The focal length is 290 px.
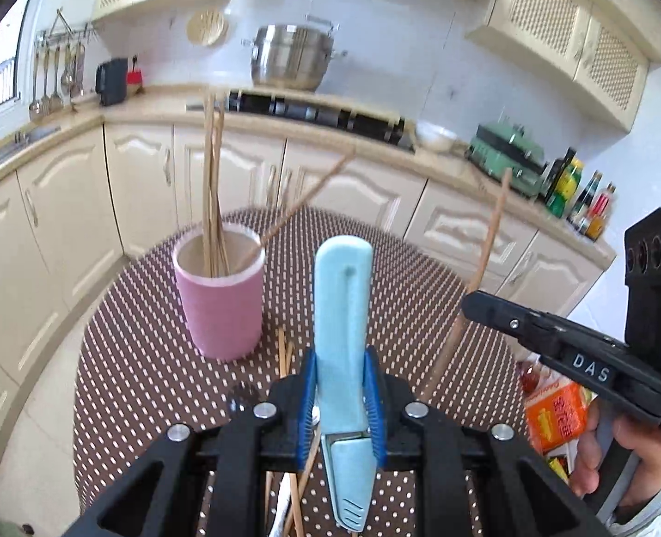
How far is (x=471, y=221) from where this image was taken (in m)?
0.765

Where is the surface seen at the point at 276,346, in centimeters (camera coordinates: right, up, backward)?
(-5.7, -8.3, -29.0)

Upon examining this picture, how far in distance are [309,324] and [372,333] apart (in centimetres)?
7.6

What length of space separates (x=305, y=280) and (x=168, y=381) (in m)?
0.215

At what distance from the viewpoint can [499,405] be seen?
27.8cm

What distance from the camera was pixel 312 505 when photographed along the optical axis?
0.172 m

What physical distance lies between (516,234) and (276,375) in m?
0.837

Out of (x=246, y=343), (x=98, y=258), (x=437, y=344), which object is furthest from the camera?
(x=98, y=258)

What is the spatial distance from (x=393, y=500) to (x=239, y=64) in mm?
1571

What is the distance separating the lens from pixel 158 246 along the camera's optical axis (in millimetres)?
364

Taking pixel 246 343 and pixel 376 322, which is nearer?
pixel 246 343

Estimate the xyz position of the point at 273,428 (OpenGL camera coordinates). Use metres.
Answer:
(-0.017, -0.046, -0.072)

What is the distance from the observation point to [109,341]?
234 mm

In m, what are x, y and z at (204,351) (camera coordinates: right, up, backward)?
(-0.128, -0.082, -0.258)

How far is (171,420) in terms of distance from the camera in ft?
0.650

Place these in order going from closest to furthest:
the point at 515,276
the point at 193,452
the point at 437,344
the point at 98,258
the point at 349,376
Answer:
the point at 193,452 → the point at 349,376 → the point at 437,344 → the point at 515,276 → the point at 98,258

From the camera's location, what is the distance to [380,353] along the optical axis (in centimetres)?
31.0

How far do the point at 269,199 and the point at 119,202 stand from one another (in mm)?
746

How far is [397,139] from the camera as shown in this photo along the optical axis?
0.849 meters

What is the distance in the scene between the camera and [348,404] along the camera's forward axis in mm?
112

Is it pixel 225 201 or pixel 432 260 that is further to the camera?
pixel 225 201

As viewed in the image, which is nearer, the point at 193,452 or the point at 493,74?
the point at 193,452

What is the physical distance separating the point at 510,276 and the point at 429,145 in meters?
0.524
